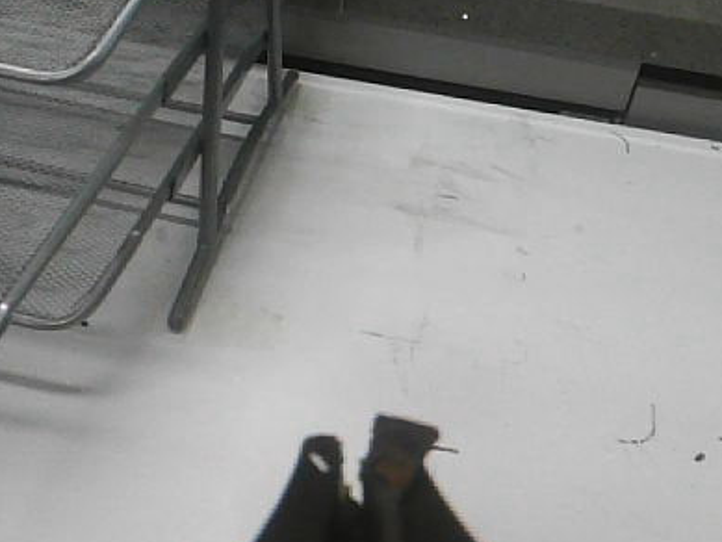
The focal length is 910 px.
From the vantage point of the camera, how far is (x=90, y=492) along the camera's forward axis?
0.407 meters

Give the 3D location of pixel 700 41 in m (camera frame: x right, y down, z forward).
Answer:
(0.235, -0.159, 0.640)

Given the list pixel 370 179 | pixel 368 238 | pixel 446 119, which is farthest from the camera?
pixel 446 119

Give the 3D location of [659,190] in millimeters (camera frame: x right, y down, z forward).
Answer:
(207, -56, 639)

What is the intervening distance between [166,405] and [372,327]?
4.82 inches

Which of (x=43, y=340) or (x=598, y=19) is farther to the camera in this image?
(x=598, y=19)

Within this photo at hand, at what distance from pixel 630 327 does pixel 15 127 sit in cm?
40.6

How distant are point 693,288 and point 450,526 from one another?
1.680 feet

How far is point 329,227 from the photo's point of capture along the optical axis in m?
0.570

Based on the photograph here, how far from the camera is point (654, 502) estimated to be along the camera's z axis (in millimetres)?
438

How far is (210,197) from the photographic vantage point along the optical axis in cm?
50.5

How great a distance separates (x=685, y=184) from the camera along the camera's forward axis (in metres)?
0.648

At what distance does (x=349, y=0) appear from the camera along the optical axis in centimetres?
66.3

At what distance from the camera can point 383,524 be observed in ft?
0.293

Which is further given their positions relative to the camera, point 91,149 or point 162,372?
point 91,149

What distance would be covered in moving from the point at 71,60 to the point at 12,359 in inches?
6.55

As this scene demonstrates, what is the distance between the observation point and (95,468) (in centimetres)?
41.7

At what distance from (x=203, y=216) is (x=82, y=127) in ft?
0.490

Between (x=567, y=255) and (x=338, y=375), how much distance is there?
0.183 meters

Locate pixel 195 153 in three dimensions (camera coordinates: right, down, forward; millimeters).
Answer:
(-89, -64, 489)

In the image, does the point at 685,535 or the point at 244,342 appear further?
the point at 244,342

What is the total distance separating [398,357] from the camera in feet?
1.616

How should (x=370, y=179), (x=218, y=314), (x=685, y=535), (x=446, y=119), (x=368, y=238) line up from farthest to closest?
(x=446, y=119)
(x=370, y=179)
(x=368, y=238)
(x=218, y=314)
(x=685, y=535)
